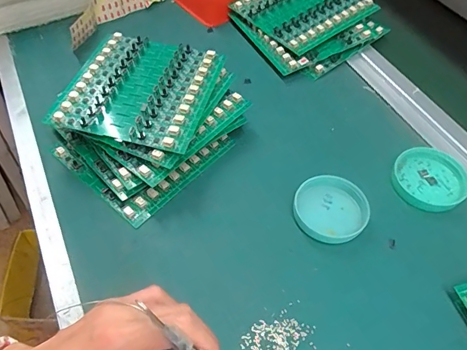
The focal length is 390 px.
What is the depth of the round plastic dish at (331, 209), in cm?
35.3
